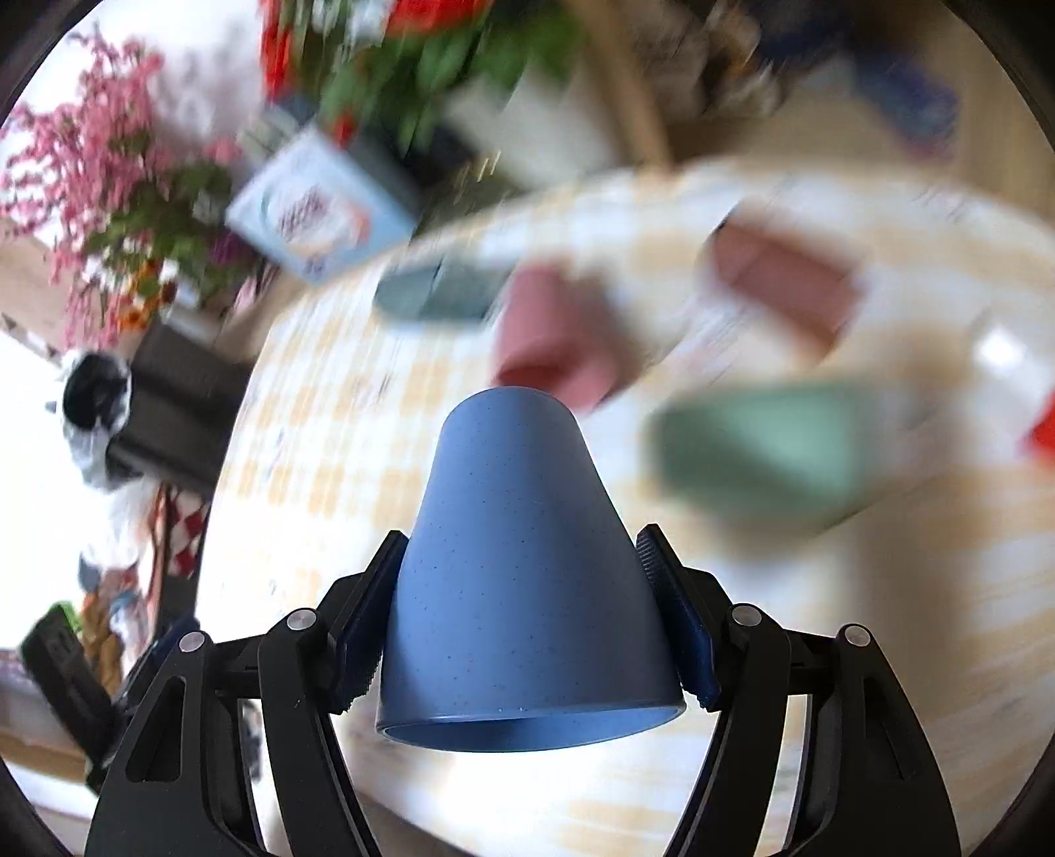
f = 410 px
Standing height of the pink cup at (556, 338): 66 millimeters
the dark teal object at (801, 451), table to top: 67 millimeters
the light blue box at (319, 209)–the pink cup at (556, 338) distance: 479 millimeters
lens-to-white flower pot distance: 278 millimeters
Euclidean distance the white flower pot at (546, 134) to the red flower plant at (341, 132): 190 millimeters
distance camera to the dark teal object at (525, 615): 68 millimeters
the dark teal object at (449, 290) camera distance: 300 millimeters
